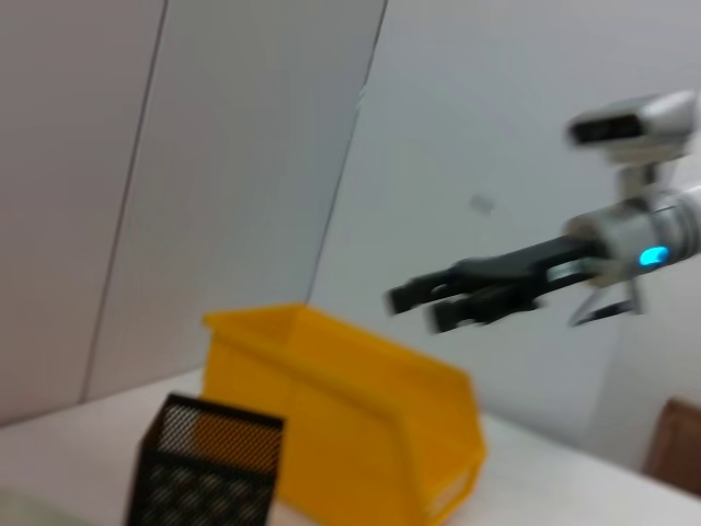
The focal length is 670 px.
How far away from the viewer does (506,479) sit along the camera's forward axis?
67.2 cm

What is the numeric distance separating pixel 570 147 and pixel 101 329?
1.915 ft

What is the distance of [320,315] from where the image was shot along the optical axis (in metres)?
0.64

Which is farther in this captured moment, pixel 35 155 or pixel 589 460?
pixel 589 460

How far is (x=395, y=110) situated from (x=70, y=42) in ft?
1.67

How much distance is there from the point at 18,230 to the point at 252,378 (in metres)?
0.20

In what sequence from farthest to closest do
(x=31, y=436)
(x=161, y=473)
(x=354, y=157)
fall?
(x=354, y=157) > (x=31, y=436) > (x=161, y=473)

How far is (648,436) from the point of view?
2568 mm

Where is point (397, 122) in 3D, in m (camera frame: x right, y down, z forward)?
(0.072, -0.194, 0.897)

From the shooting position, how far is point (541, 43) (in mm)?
830

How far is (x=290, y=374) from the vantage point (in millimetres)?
499

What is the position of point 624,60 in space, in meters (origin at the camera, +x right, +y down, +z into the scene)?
(0.334, -0.244, 0.800)

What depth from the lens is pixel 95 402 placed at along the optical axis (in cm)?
59.7

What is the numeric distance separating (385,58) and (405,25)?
0.05m

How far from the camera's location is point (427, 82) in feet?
2.89

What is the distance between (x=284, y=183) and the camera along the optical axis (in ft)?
2.58

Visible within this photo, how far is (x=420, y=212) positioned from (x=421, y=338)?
0.17 metres

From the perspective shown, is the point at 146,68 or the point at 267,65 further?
the point at 267,65

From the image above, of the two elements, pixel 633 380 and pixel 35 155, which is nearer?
pixel 35 155

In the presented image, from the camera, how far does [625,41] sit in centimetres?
79.8

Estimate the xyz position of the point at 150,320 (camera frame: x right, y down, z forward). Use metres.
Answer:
(-0.183, 0.052, 0.636)

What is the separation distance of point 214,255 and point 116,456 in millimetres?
240

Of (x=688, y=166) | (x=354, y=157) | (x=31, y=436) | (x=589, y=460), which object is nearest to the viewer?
(x=31, y=436)
